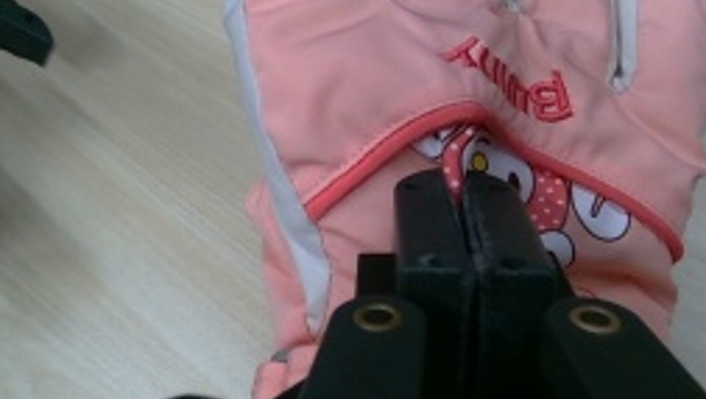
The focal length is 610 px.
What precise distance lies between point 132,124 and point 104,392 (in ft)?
0.34

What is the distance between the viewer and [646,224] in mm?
102

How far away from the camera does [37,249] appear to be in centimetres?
24.1

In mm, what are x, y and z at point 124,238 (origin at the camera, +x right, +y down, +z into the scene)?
(-85, 14, 232)

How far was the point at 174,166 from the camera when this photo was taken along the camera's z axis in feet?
0.78

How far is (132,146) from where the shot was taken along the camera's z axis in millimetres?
246

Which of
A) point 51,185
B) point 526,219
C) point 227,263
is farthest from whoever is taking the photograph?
point 51,185

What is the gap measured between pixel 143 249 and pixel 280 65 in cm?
14.9

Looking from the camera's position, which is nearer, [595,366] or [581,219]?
[595,366]

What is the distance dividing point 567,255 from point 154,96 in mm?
198

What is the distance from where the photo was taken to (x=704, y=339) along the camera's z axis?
0.17 meters

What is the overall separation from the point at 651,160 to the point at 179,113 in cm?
18.8

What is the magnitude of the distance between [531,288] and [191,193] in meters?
0.18

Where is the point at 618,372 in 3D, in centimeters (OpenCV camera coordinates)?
(2.7, 1.7, 6.0)

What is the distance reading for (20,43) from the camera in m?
0.23

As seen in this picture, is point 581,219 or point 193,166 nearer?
point 581,219

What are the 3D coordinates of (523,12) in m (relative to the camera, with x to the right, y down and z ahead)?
(0.033, -0.037, 0.115)

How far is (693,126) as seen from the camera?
10.9cm

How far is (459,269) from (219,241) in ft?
0.52

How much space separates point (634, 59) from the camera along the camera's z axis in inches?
4.42

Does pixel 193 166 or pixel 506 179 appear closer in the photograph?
pixel 506 179

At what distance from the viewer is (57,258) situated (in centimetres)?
23.7

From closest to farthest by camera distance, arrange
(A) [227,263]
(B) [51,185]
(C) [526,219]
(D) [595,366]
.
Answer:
1. (D) [595,366]
2. (C) [526,219]
3. (A) [227,263]
4. (B) [51,185]
